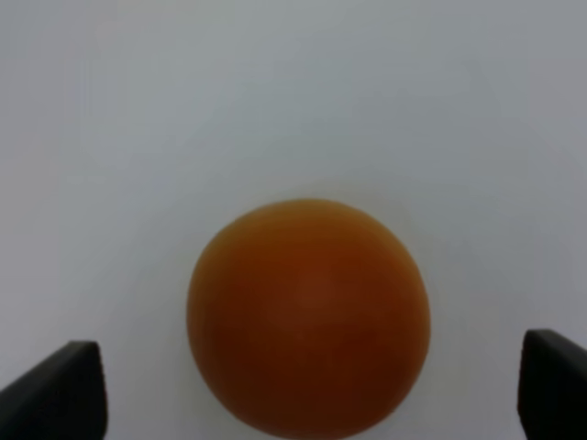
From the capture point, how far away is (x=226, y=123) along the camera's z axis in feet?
0.566

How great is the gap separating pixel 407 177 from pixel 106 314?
0.108 m

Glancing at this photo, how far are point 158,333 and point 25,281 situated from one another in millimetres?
44

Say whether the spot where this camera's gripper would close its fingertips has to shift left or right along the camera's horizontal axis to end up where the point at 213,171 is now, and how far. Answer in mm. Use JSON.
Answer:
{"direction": "left", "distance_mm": 30}

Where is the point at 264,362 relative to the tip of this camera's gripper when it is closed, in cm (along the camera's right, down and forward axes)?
(-1.2, 0.4, 1.9)

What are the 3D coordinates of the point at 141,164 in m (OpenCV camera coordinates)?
(-0.047, -0.019, 0.172)

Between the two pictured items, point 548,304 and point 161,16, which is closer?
point 161,16

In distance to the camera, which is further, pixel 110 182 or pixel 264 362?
pixel 110 182

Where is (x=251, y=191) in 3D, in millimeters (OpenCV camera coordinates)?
(-13, -11, 178)

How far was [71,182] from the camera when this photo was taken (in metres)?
0.171

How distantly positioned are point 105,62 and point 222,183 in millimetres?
49

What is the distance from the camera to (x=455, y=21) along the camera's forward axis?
0.568 feet

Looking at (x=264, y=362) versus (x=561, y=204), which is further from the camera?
(x=561, y=204)

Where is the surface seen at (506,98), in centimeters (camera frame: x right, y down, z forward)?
(6.9, -4.1, 18.1)

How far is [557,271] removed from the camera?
197 millimetres

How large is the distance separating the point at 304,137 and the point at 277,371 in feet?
0.246

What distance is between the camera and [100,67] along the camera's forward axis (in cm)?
16.5

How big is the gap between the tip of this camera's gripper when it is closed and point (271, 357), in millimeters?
22

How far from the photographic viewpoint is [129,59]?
0.165 m

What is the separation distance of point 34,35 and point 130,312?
8.9cm

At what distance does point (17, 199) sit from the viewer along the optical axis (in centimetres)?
17.0

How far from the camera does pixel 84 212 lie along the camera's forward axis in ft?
0.569

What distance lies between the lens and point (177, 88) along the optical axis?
0.169 m

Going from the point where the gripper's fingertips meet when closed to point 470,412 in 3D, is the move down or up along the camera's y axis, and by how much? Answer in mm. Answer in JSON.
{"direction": "down", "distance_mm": 38}

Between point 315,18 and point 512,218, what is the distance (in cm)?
9.4
